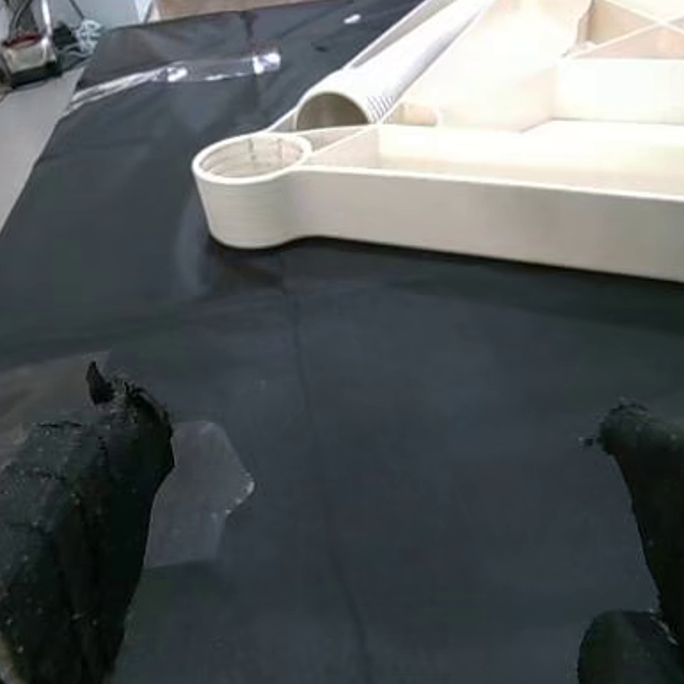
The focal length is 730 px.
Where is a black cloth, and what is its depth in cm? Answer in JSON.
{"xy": [427, 549], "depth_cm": 19.3}
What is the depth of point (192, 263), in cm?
33.3
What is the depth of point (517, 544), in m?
0.191
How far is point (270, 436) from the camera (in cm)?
23.5
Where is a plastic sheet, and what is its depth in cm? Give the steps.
Location: (263, 61)
Edge pixels: (74, 97), (279, 56)
Size in pixels = √((279 - 74)² + (97 - 56)²) = 209 px
Real size ≈ 16.4 cm
Distance = focal length × real size / size in pixels = 730 × 16.4 / 209 = 57.3 cm
